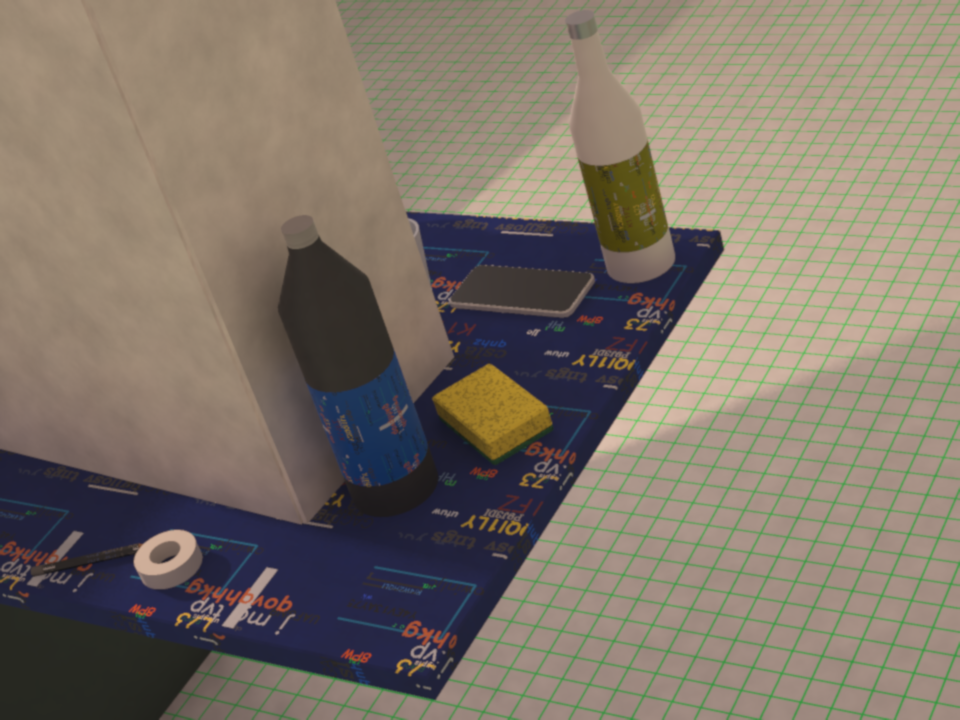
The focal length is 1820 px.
Query: please estimate depth for the sponge @ <493, 414>
I need it in m.
Result: about 1.79 metres
Query: Compute the depth of the pencil @ <85, 560> in camera coordinates. I need it in m.
Result: about 1.81 metres
Query: The phone @ <522, 291> is how far from the camera? I need it in m.
Result: about 1.99 metres
Query: what's the gap in depth from the bottle @ <616, 163> to the spot at pixel <561, 217>
I need it in m.
Result: about 1.75 metres
Query: whats closer to the camera the spot at pixel <128, 99> or the spot at pixel <353, 490>
Result: the spot at pixel <128, 99>
Query: Which of the spot at pixel <951, 289> and the spot at pixel <504, 111> is the camera farther from?
Result: the spot at pixel <504, 111>
Query: How far back from the lens is the spot at pixel <923, 39>? I need it in m.
Result: about 3.83 metres
Query: What depth would a depth sensor at the camera report for the spot at pixel <356, 419>? I need it in m.
Result: about 1.69 metres
